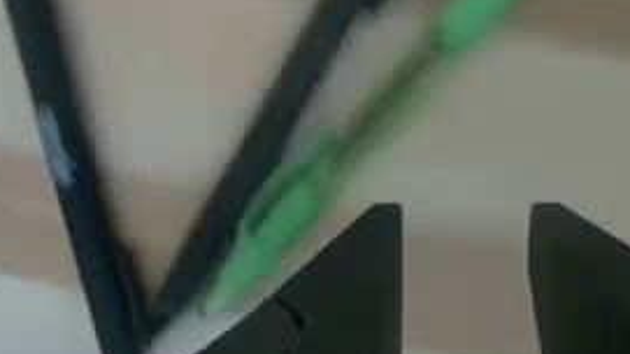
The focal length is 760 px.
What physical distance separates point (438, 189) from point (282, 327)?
13.0 centimetres

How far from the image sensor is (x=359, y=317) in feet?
0.236

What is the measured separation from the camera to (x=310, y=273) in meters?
0.084

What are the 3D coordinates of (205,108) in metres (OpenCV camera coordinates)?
(-0.027, -0.018, 0.196)

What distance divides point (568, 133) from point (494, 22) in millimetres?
35

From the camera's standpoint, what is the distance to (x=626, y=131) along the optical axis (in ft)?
0.601

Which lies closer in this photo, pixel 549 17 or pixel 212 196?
pixel 549 17

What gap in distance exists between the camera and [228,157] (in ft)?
0.656

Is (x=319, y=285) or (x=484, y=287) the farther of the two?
(x=484, y=287)

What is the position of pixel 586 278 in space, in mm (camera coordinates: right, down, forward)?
(29, 11, 80)

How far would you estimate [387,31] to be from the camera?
18.2cm

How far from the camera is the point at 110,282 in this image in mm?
213

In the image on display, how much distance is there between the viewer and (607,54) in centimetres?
17.6

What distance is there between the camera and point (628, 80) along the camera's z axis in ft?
0.584

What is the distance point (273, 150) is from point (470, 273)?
0.063m

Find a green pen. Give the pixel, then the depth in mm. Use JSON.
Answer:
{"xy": [394, 98], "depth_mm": 184}

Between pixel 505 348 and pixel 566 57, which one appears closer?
pixel 566 57

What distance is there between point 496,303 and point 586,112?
5.8 cm
